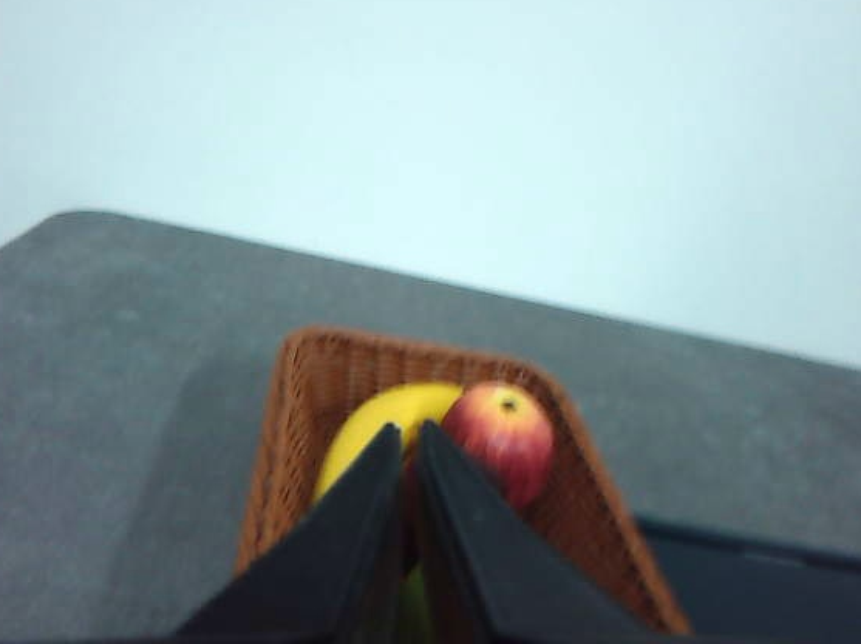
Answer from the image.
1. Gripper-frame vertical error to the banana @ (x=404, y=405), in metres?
down 0.159 metres
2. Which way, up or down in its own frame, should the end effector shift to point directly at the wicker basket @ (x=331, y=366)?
down
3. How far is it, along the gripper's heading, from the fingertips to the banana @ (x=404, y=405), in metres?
0.275 metres
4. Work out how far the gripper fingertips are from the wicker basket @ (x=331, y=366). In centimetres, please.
36.1 centimetres
